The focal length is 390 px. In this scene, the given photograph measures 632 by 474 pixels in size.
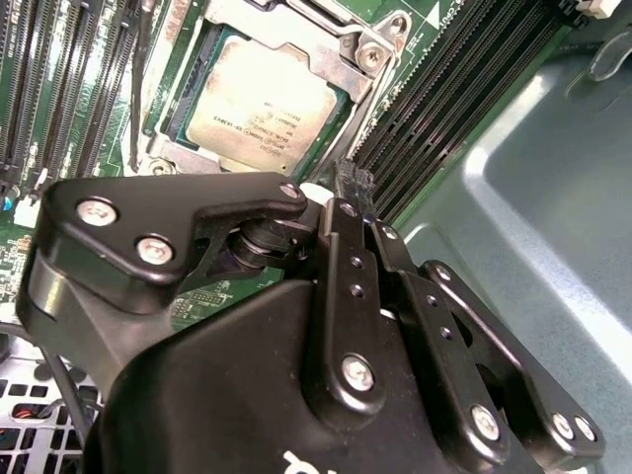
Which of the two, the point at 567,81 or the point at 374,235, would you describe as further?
the point at 567,81

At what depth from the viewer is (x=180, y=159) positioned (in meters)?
0.14

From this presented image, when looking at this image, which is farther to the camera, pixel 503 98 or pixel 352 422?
pixel 503 98

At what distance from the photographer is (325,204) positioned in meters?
0.13

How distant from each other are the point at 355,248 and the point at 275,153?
0.190 feet

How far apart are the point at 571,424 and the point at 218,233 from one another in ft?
0.31

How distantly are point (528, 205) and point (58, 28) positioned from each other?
0.17 m

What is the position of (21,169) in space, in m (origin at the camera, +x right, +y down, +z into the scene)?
(-0.098, -0.022, 0.129)

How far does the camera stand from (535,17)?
135 millimetres

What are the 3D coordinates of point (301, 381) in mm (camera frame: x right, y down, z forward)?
(-2, 25, 68)

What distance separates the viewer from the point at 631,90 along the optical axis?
0.13 meters

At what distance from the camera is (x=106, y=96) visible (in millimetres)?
124

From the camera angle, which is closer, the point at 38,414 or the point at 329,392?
the point at 329,392

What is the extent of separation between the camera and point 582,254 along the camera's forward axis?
0.13m

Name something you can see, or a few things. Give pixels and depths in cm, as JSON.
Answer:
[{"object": "cpu", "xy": [262, 104], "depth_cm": 13.1}]

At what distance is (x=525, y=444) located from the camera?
0.284 feet

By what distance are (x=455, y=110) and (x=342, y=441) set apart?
13.7 cm

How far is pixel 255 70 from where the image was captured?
0.405 ft
